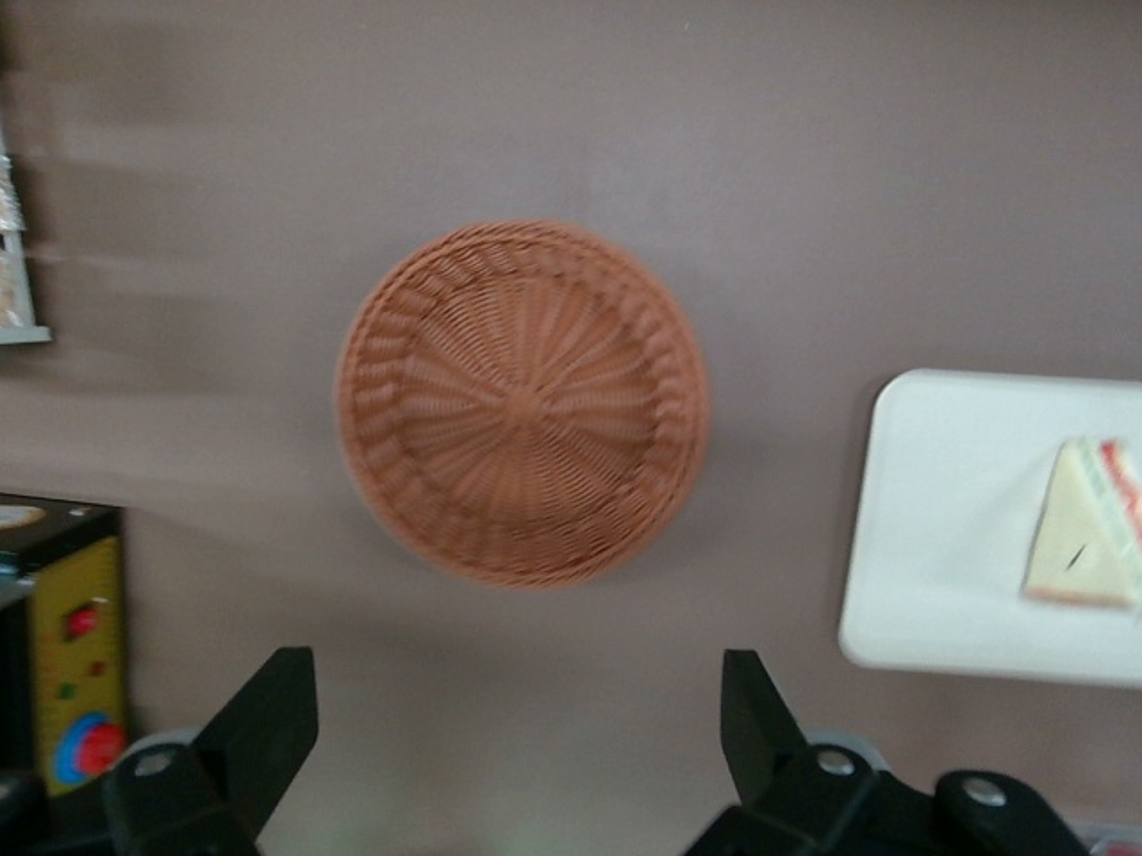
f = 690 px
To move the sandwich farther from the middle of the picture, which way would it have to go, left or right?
Right
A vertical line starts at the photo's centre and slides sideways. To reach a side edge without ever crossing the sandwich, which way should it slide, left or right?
Left
